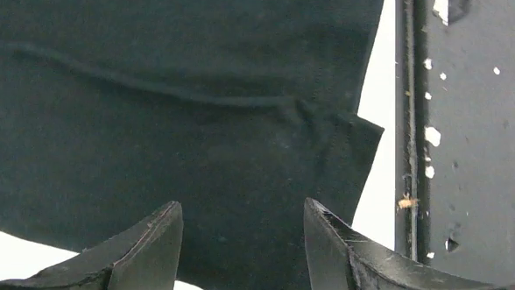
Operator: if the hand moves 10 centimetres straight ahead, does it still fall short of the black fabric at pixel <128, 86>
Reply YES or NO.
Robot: NO
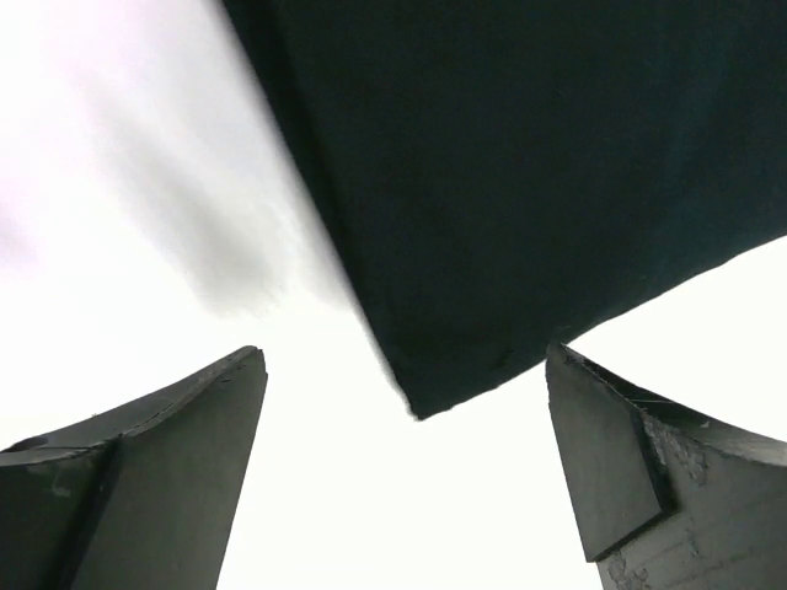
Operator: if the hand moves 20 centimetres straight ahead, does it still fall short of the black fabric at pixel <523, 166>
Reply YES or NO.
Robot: NO
